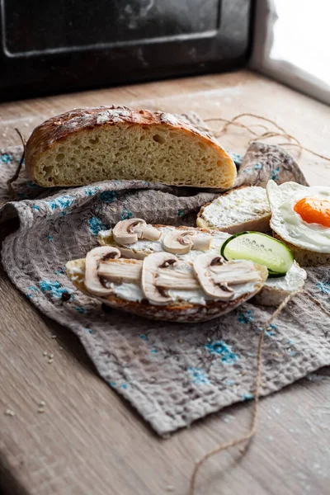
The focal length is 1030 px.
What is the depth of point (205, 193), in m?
0.922
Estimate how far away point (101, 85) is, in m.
1.182
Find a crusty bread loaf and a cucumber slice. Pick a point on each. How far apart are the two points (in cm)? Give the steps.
Crusty bread loaf: at (124, 150), depth ~ 89.7 cm
Cucumber slice: at (259, 252), depth ~ 80.8 cm
Difference across the image ~ 14.0 cm
Depth difference = 89.7 - 80.8 = 8.9 cm
Distance = sqrt(difference across the image**2 + depth difference**2) = sqrt(14.0**2 + 8.9**2) = 16.6 cm
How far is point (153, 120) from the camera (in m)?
0.895
